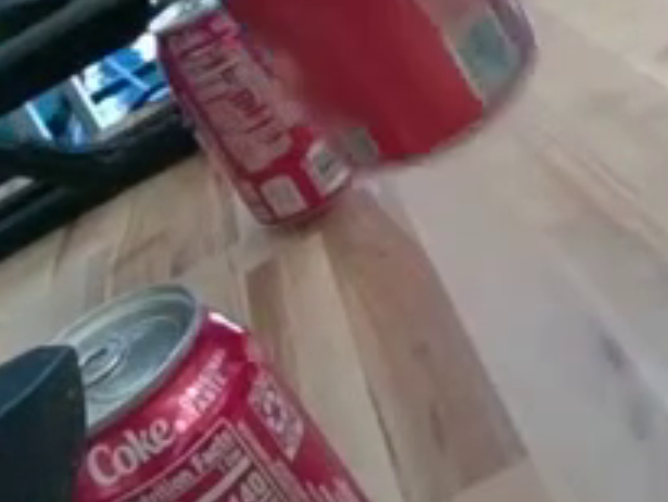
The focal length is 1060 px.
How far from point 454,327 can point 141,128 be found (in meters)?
0.410

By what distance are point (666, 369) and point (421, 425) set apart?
0.291 feet

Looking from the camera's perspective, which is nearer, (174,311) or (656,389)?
(174,311)

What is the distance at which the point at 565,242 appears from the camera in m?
0.425

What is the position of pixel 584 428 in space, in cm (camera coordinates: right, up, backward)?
(8.0, -5.6, -33.5)

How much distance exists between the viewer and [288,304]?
1.645 feet

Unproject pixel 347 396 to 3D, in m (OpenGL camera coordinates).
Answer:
(0.006, -0.056, -0.417)

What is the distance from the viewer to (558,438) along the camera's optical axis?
33.8 centimetres

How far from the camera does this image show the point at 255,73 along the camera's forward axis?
1.714ft

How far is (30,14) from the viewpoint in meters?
1.171

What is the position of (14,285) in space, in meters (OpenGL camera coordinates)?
(-0.211, -0.022, -0.724)

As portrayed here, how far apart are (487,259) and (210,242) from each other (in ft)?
0.691

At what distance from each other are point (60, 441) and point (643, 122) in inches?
16.21

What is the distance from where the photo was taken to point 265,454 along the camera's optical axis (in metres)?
0.243

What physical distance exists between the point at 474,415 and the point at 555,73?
0.256 metres

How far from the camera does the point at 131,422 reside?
0.230 meters

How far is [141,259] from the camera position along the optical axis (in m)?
0.643

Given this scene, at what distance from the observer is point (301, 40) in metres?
0.262

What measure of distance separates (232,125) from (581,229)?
0.193m
